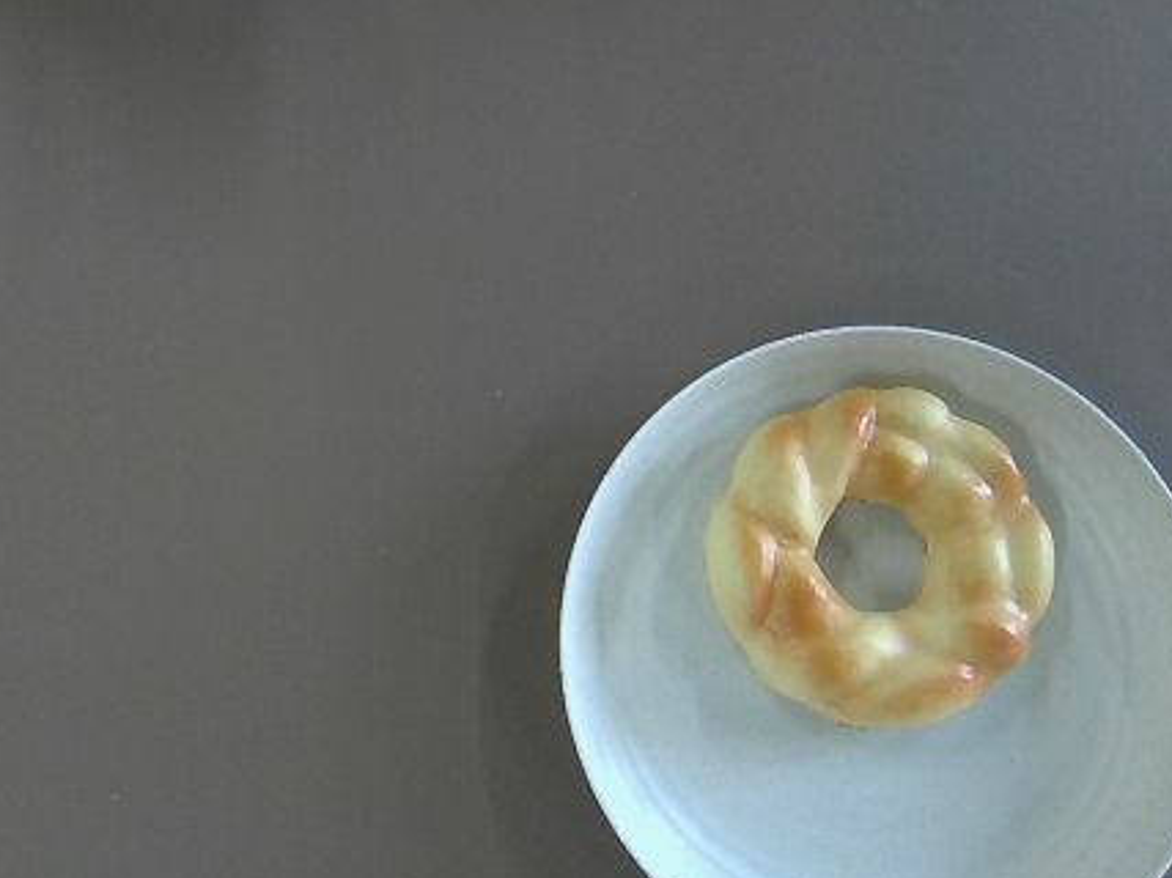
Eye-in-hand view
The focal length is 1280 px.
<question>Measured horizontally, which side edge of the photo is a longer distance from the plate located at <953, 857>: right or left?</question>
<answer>Left.</answer>
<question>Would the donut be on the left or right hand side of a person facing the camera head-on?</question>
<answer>Left.</answer>
